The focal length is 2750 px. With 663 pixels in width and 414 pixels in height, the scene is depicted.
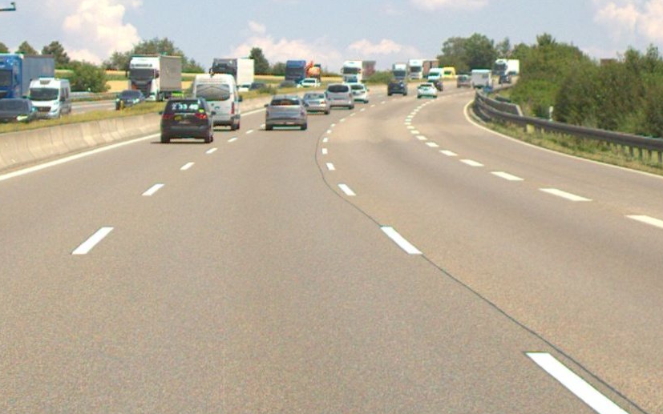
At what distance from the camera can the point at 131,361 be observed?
16.8 meters

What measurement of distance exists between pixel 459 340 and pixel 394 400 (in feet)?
12.5

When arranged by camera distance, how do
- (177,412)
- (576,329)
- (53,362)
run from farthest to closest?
1. (576,329)
2. (53,362)
3. (177,412)

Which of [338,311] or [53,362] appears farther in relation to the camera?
[338,311]

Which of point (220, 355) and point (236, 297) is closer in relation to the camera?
point (220, 355)

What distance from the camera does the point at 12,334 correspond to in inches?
739

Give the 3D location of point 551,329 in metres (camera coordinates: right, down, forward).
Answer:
(1.55, 0.85, 19.38)

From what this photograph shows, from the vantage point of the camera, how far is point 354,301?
2201 cm

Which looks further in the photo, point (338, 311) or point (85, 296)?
point (85, 296)

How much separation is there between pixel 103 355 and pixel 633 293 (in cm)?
733

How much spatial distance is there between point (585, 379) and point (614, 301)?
6681mm

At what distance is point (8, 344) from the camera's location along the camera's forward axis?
58.8 feet

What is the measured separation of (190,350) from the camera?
17550 mm

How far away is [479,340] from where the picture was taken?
1857cm

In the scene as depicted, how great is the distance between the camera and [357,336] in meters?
18.8

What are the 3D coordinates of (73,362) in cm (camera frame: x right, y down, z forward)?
(-158, 94, 1672)

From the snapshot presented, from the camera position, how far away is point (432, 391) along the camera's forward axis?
15.3 metres

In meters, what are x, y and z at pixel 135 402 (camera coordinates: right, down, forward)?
(-1.04, 1.03, 14.57)

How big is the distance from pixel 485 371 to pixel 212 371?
5.37 ft

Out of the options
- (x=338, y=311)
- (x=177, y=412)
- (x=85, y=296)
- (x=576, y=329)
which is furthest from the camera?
(x=85, y=296)

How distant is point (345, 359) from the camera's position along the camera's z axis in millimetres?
17056

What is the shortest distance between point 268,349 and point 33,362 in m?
1.69

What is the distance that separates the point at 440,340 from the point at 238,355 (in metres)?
1.77
